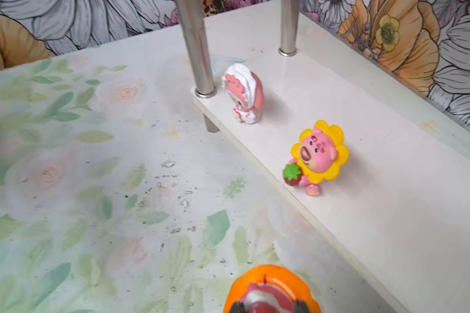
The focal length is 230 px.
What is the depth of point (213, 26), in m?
0.554
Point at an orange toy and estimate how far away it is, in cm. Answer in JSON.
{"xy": [272, 275], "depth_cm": 11.6}
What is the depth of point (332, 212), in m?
0.234
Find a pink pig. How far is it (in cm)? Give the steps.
Pixel: (242, 82)
Edges: (231, 98), (262, 87)
Size in the image = sqrt((262 - 231)**2 + (98 - 87)**2) = 33 px
Actual size ~ 3.9 cm
Distance from the camera = focal length * actual size / size in the image = 230 * 3.9 / 33 = 27.2 cm
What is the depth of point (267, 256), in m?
0.275
